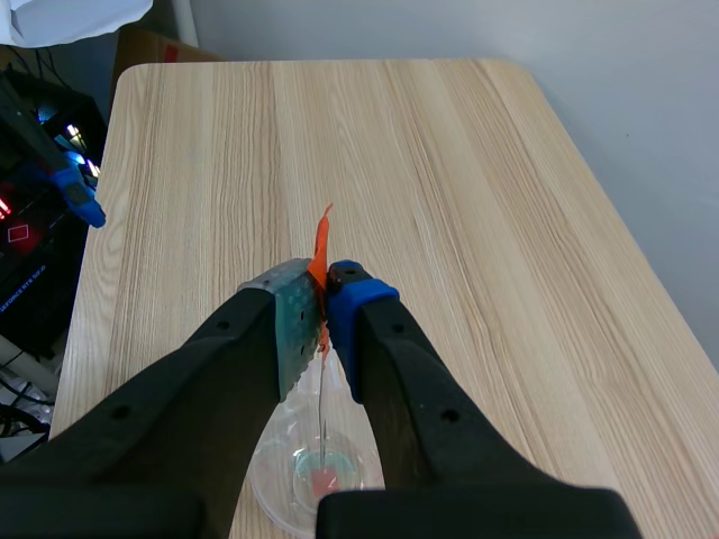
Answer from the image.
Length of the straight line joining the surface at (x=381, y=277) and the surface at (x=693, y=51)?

20.9 in

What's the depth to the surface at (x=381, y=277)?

17.7 in

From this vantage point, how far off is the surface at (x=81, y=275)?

16.4 in

